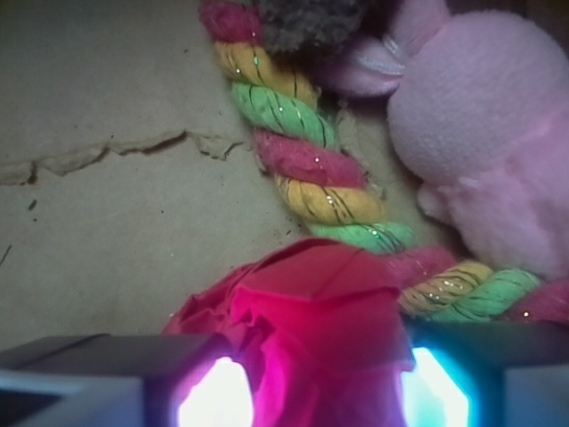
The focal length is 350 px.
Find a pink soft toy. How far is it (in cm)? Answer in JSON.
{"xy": [537, 165], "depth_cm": 6.2}
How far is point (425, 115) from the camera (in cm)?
6.9
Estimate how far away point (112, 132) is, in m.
0.08
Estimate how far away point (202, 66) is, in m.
0.09
